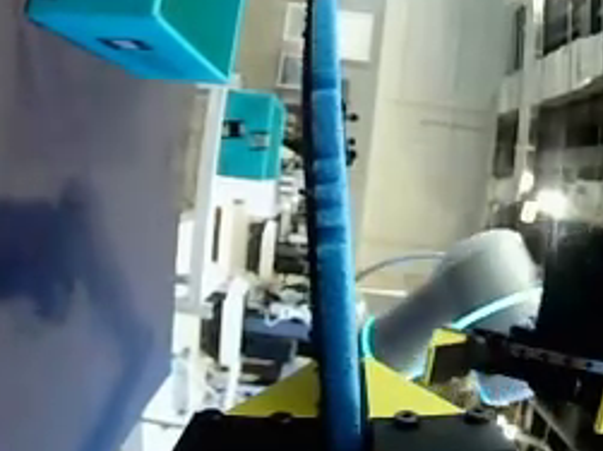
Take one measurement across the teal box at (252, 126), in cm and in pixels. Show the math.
True span ≈ 28.1 cm
Edge pixels: (247, 179), (256, 93)
Span in the image = √((256 − 247)² + (179 − 93)²) = 86 px
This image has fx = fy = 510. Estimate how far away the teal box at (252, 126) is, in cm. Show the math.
Distance = focal length × true span ÷ span in the image = 510 × 28.1 ÷ 86 = 166.6 cm
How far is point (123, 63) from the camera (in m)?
0.61
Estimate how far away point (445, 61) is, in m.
7.54
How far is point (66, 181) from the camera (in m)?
0.53
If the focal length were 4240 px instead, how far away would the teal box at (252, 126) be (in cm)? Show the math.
Distance = focal length × true span ÷ span in the image = 4240 × 28.1 ÷ 86 = 1385.4 cm
